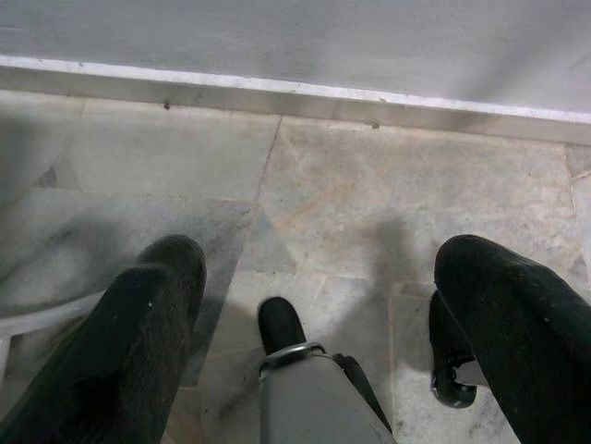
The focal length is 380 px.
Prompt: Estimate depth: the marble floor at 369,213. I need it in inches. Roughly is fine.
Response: 27

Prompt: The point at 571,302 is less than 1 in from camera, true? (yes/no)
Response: No

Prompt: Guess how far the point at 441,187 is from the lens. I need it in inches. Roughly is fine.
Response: 28

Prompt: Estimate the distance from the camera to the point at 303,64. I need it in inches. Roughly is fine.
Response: 22

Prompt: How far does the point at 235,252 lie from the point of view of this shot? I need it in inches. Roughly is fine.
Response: 26

